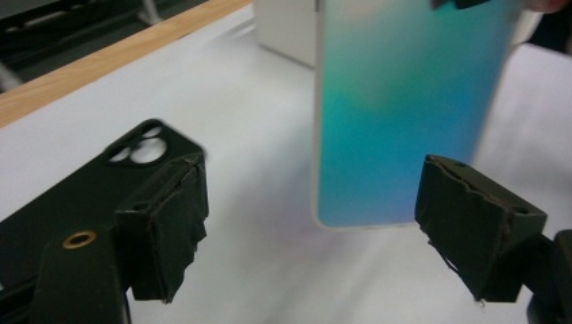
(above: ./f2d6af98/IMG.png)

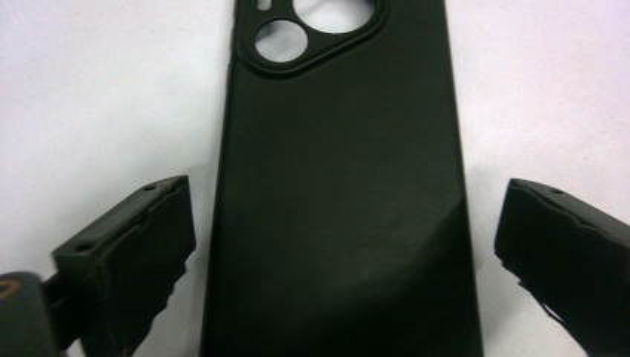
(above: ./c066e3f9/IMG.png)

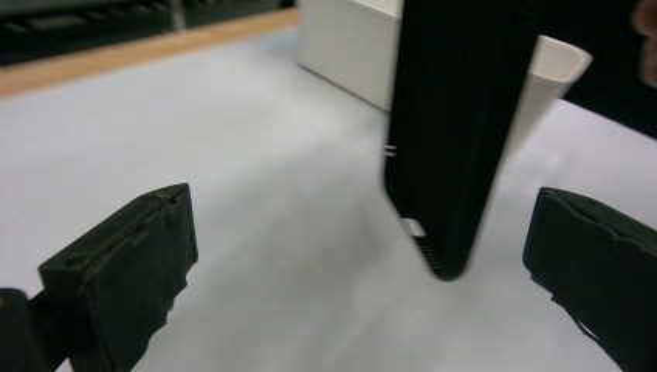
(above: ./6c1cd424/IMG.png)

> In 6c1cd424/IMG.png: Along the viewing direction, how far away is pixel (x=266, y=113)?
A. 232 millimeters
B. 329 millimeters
B.
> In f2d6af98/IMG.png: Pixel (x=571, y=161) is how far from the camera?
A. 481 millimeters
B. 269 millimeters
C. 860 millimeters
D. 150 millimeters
B.
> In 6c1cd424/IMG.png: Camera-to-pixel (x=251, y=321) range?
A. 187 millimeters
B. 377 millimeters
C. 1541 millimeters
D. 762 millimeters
A.
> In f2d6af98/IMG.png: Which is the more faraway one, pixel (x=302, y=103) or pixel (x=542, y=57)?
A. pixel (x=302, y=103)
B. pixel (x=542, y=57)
B.
